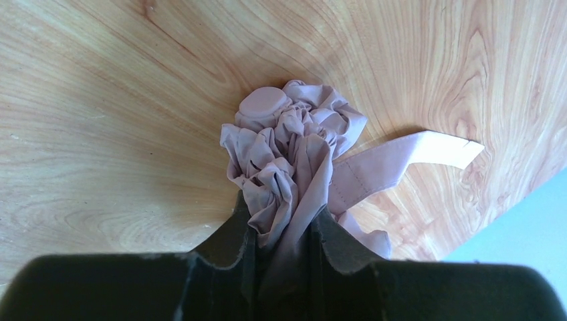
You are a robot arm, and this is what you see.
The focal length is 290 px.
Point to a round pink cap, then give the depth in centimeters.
[263, 103], 12 cm
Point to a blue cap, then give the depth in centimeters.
This photo doesn't show any blue cap.
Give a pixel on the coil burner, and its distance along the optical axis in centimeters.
I'd need a view that shows the coil burner, and this one doesn't.
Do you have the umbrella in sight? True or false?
true
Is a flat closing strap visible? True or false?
true
